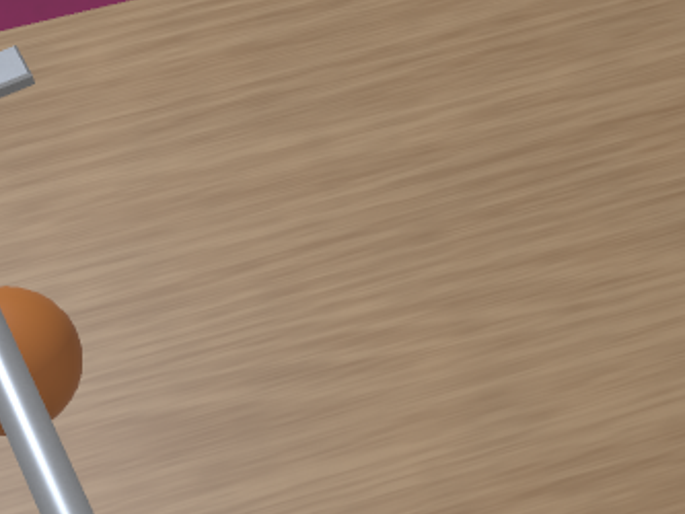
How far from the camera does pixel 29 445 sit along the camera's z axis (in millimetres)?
306

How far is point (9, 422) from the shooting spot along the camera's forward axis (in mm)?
310

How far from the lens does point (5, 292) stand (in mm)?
366

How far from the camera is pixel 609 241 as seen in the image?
77.0 centimetres

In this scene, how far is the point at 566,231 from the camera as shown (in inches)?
30.50

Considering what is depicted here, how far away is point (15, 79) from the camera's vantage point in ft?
2.747

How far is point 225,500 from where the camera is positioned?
68.7cm

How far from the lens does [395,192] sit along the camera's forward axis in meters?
0.794
